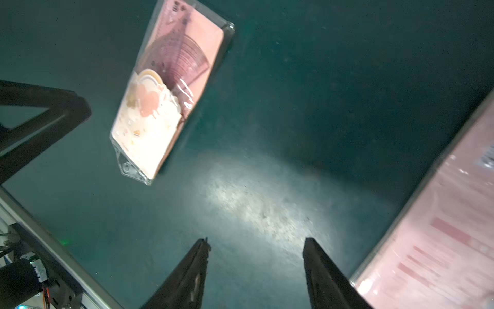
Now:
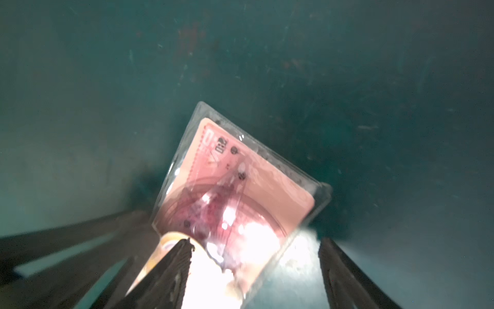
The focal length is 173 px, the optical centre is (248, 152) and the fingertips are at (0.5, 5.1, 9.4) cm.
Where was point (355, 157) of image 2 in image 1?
[265, 10]
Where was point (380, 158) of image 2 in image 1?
[280, 8]
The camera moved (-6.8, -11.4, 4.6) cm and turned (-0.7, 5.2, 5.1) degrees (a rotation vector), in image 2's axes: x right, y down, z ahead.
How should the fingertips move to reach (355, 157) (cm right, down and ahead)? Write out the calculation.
Same point in image 1: (265, 10)
Lens distortion: small, but non-square pixels can throw off triangulation
Depth by eye ≈ 9.5 cm
Right of the camera = (x − centre x) × depth / focal length = (355 − 248) × 9.5 / 173 = 5.9 cm
Down from the camera = (y − centre y) × depth / focal length = (157 − 152) × 9.5 / 173 = 0.3 cm
From the fingertips = (right, down, depth) − fingertips = (5.9, 0.3, 9.5) − (0.5, 5.1, 9.4) = (5.4, -4.8, 0.1) cm
Between the fingers? no
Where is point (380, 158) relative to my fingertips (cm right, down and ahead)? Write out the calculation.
Same point in image 1: (280, 8)
Lens distortion: small, but non-square pixels can throw off triangulation
Depth by eye ≈ 9.2 cm
Right of the camera = (x − centre x) × depth / focal length = (380 − 248) × 9.2 / 173 = 7.0 cm
Down from the camera = (y − centre y) × depth / focal length = (158 − 152) × 9.2 / 173 = 0.3 cm
From the fingertips = (right, down, depth) − fingertips = (7.0, 0.3, 9.2) − (0.5, 5.1, 9.4) = (6.5, -4.8, -0.2) cm
Between the fingers? no
